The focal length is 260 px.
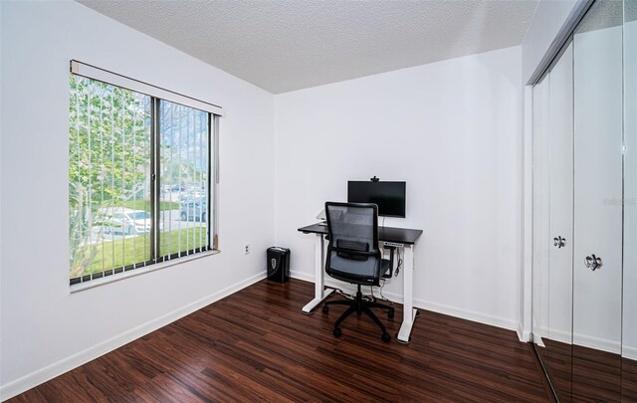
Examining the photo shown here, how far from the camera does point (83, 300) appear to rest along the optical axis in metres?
2.00

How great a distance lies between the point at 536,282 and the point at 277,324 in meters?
2.31

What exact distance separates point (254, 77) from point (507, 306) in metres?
3.76

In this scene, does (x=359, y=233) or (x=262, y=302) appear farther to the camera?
(x=262, y=302)

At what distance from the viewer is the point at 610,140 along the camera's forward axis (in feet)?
4.05

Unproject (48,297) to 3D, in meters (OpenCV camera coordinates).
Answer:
(-1.89, 0.67, 1.83)

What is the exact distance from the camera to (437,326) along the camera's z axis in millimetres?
2566

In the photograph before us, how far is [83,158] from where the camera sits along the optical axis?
2.01 m

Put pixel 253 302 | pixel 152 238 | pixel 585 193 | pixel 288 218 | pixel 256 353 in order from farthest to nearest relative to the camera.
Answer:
1. pixel 288 218
2. pixel 253 302
3. pixel 152 238
4. pixel 256 353
5. pixel 585 193

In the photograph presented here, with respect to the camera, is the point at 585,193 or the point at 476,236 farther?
the point at 476,236

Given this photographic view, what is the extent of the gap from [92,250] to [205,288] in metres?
1.17

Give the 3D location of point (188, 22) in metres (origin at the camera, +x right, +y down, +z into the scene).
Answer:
(-1.07, -1.47, 2.16)

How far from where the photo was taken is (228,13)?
204 centimetres

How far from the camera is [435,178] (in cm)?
285

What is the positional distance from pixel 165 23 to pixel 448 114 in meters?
2.76

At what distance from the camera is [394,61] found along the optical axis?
9.16 ft

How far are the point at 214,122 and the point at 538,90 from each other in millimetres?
3172

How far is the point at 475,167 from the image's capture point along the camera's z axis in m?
2.66

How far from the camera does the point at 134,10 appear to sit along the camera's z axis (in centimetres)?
201

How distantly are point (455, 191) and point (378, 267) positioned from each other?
120 cm

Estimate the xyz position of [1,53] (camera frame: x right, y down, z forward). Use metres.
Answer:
(-1.94, -0.91, 1.61)

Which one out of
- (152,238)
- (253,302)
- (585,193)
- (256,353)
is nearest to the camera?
(585,193)

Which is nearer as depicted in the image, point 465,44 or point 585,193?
point 585,193
